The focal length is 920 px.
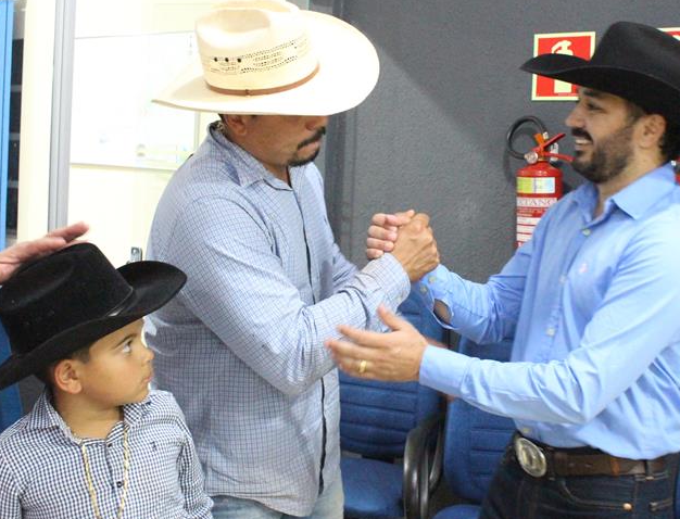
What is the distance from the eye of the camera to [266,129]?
5.85ft

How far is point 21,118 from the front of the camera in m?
2.77

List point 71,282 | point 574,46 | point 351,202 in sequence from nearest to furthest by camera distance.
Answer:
point 71,282
point 574,46
point 351,202

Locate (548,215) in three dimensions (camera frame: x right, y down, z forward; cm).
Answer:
(48, -10, 212)

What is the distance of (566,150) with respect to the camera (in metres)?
2.98

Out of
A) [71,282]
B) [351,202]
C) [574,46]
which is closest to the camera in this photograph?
[71,282]

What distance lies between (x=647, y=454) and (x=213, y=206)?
962 mm

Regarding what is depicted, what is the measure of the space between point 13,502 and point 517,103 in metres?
2.12

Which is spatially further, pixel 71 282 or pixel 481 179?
pixel 481 179

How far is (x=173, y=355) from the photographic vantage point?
5.92 ft

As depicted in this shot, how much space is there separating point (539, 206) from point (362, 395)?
88cm

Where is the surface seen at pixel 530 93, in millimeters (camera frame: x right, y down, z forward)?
(629, -547, 3043)

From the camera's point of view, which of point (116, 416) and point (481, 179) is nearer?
point (116, 416)

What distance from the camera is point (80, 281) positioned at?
1609mm

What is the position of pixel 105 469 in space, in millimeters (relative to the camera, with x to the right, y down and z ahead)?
(-409, 368, 1622)

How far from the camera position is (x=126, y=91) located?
10.9 feet

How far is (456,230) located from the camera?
3.25m

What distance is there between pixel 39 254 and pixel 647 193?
1.20 metres

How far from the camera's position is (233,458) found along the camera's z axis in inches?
70.1

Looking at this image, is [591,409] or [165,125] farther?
[165,125]

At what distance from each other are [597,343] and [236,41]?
0.86 metres

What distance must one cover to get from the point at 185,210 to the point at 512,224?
1.67m

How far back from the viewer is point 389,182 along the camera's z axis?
341 cm
